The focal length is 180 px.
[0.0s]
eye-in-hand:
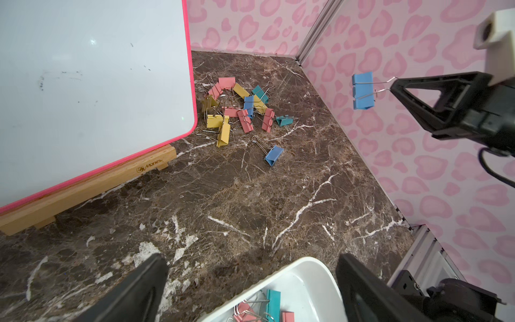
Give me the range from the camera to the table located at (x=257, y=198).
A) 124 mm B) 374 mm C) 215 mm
B
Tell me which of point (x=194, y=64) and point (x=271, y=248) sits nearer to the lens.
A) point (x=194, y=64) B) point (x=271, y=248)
B
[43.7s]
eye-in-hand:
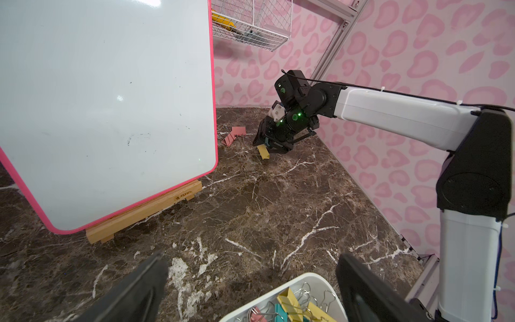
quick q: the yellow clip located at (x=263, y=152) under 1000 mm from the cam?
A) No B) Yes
B
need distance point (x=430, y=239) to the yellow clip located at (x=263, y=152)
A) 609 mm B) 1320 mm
A
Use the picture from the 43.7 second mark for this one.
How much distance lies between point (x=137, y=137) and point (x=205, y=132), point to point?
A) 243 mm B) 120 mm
B
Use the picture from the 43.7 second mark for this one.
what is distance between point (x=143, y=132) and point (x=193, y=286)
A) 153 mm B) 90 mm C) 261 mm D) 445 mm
C
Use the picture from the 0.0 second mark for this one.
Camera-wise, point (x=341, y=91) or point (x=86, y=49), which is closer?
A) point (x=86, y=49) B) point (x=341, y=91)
A
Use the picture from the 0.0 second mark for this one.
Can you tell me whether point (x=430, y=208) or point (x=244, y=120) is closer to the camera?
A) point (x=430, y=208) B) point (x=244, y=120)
B
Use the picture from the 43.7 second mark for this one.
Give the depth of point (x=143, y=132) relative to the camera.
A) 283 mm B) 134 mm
A
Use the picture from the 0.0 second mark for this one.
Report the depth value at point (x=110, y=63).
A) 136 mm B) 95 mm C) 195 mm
C
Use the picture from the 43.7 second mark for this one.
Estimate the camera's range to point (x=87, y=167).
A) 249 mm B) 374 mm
A
